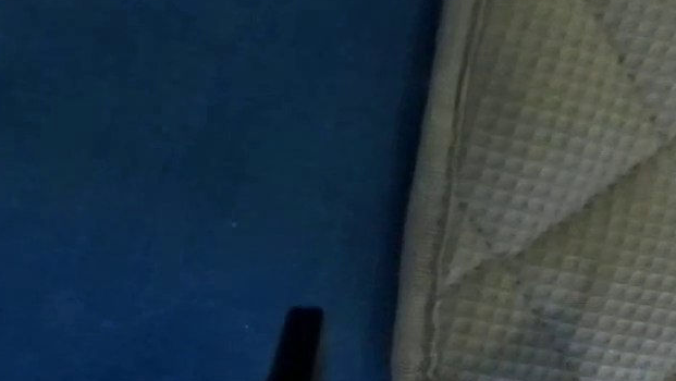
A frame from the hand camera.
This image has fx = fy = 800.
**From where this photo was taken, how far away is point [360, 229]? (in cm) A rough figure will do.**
19 cm

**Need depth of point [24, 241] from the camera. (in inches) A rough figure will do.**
7 in

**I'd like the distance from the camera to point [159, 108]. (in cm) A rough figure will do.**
19 cm

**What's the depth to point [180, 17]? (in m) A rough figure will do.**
0.19 m

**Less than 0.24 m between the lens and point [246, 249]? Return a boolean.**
true

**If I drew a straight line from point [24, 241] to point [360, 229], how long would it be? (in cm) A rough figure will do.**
8 cm

